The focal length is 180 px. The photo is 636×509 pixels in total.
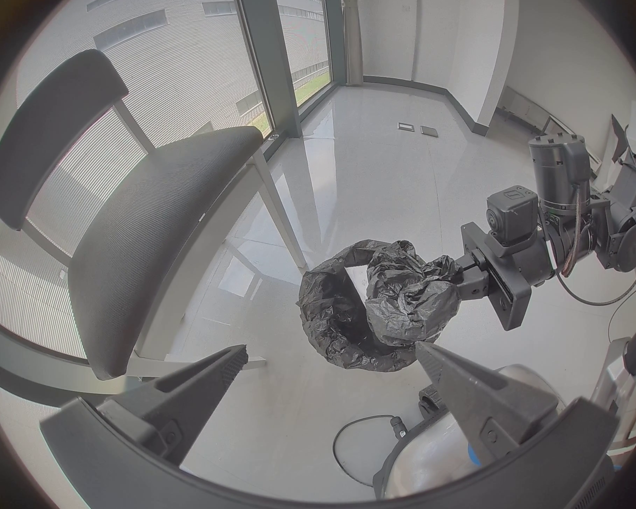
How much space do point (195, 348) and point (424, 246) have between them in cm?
87.6

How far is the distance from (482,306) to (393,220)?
1.481 feet

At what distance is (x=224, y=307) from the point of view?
0.57 metres

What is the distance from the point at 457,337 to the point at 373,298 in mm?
501

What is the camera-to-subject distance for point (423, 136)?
0.96 metres

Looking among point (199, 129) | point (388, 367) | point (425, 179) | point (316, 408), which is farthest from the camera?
point (425, 179)

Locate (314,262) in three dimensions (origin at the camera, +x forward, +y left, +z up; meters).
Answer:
(0.616, 0.011, -0.028)

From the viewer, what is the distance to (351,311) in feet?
1.14

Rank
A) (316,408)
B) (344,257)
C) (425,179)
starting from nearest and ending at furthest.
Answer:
1. (344,257)
2. (316,408)
3. (425,179)

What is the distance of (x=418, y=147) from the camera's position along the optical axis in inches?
35.31

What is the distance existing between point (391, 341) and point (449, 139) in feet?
4.75

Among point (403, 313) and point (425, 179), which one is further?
point (425, 179)

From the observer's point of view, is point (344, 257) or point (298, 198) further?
point (298, 198)

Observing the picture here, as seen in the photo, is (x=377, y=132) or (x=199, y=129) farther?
(x=377, y=132)

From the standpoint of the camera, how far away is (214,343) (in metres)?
0.51

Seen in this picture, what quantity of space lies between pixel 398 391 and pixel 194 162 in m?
0.65

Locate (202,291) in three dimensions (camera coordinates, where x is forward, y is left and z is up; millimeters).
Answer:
(610, 438, -136)

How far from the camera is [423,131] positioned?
99.7cm

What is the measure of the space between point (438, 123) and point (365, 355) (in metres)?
1.69

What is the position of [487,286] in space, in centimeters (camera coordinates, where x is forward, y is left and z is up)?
(12.3, -15.2, -2.8)

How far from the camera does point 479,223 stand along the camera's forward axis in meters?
0.60

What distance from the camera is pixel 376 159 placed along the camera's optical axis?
0.86 metres

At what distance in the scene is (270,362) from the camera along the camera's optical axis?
0.47m
